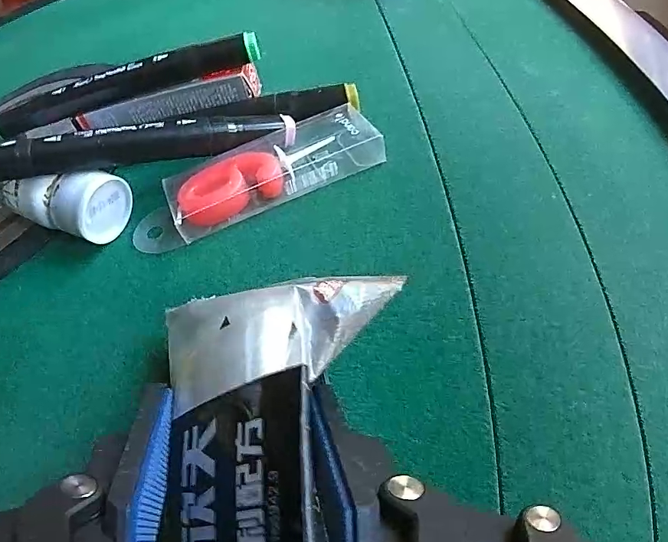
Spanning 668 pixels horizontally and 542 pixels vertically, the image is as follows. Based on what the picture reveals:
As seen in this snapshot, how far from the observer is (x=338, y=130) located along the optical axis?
0.184m

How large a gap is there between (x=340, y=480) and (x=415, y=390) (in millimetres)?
57

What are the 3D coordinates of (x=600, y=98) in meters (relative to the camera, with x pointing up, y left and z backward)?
(0.086, -0.143, -0.204)

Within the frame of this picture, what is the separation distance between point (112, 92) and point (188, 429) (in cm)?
16.6

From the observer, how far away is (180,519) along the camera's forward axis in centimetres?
8.7

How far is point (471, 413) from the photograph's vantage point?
12.6 cm

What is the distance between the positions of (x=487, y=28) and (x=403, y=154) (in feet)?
0.445

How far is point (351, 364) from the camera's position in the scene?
140mm

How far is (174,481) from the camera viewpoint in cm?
9.2

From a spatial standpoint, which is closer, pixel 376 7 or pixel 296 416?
pixel 296 416

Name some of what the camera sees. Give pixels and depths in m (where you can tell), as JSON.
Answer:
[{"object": "black-and-silver sachet", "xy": [243, 435], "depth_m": 0.092}, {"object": "small white bottle", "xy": [83, 202], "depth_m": 0.161}, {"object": "clear packet", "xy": [257, 183]}]

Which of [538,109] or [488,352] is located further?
[538,109]

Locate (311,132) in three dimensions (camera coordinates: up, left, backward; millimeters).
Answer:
(56, 8, -185)

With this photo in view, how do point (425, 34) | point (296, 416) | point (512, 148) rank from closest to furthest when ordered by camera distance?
point (296, 416) < point (512, 148) < point (425, 34)

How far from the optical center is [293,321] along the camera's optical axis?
10.5cm

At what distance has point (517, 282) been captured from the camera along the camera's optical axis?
5.89 inches

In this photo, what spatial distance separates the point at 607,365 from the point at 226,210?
146 mm

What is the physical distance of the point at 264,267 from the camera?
0.539 ft
